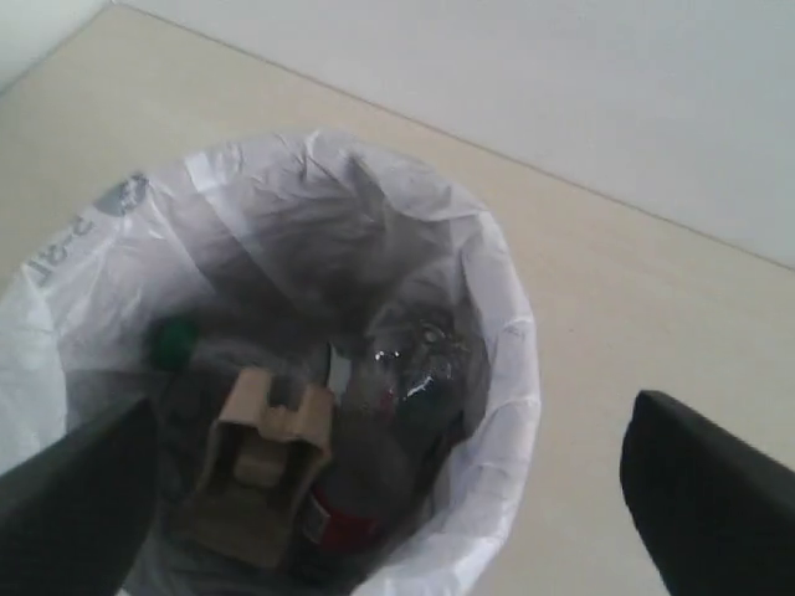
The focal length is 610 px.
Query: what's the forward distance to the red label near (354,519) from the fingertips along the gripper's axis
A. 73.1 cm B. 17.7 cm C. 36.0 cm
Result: B
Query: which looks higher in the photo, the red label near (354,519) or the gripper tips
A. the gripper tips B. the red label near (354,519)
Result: A
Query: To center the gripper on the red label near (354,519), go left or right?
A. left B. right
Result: A
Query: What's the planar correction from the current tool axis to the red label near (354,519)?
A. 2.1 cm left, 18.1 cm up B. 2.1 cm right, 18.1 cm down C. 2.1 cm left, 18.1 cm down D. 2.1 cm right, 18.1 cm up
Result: C
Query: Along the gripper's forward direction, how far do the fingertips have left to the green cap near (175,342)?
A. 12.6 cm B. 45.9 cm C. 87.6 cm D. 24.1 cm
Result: D
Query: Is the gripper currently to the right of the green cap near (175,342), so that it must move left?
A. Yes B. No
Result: A
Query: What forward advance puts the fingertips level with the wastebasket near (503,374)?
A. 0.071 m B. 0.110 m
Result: B
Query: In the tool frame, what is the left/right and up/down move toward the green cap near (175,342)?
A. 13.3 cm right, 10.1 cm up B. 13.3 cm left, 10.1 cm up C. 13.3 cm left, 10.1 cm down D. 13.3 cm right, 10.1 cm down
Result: C
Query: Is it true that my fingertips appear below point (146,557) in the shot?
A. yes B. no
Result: B
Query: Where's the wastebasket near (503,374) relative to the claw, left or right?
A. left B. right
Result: B
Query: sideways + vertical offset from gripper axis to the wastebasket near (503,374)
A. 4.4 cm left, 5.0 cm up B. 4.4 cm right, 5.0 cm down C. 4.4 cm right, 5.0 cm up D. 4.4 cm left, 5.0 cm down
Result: B
